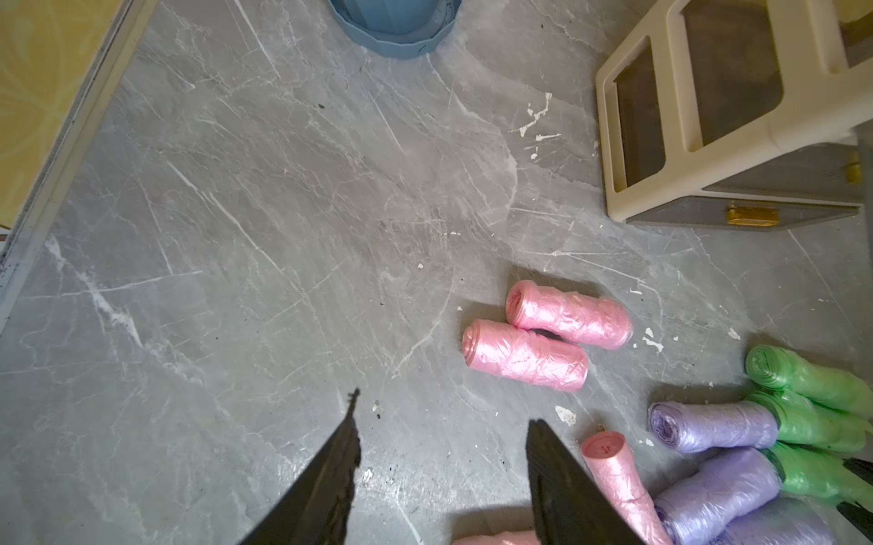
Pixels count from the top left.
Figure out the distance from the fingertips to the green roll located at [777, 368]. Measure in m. I'd put it at 0.373 metres.
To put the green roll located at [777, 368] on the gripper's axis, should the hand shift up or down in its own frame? It's down in the gripper's frame.
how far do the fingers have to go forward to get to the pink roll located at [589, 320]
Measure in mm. The pink roll located at [589, 320]: 145 millimetres.
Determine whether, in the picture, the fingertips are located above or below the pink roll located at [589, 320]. In the picture, the fingertips are below the pink roll located at [589, 320].
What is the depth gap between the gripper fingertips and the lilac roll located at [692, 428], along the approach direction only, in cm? 10.7 centimetres from the fingertips.
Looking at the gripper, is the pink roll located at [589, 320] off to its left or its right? The answer is right.
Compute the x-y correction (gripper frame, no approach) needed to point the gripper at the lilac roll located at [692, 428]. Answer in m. The gripper should go 0.212 metres to the right and 0.142 metres down.
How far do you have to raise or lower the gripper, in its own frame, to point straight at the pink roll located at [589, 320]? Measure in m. In gripper coordinates, the vertical correction needed to align with the pink roll located at [589, 320] is 0.066 metres down.
